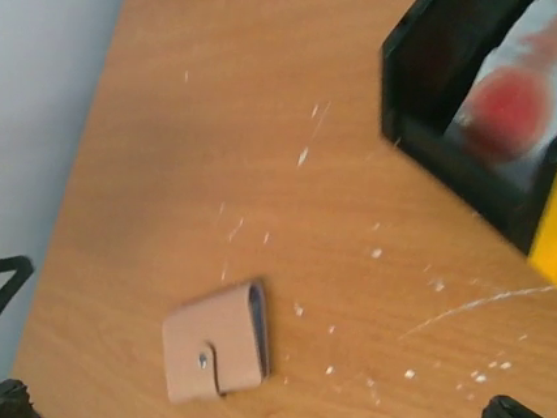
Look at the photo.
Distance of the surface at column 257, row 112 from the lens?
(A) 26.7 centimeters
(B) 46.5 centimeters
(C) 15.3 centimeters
B
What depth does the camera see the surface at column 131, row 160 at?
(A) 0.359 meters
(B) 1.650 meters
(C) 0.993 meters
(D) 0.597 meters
D
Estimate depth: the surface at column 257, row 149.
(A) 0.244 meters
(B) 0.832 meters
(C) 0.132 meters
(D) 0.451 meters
D
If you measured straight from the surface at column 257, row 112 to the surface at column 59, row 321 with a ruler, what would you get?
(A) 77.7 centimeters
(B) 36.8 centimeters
B
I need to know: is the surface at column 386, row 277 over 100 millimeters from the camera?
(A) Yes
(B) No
A
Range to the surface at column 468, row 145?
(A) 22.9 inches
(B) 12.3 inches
B
